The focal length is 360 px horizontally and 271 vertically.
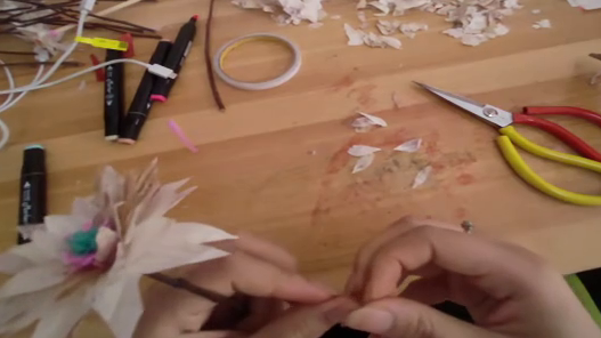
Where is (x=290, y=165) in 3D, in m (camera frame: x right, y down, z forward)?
(-0.009, -0.006, 0.323)

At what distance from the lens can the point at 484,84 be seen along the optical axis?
32.6 cm

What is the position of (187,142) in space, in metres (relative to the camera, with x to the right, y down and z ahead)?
(-0.105, -0.034, 0.339)

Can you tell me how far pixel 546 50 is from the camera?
33.0 centimetres

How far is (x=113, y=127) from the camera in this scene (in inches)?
13.47

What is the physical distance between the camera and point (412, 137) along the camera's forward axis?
319 millimetres

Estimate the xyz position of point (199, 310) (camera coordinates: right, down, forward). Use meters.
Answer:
(-0.040, 0.071, 0.168)

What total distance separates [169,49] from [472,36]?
0.320 m

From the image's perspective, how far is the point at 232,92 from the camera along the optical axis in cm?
34.9

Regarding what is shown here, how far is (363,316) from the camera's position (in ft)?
0.510

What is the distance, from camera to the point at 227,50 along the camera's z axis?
0.360 metres

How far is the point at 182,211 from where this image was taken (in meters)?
0.321

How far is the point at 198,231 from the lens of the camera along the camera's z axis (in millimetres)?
121
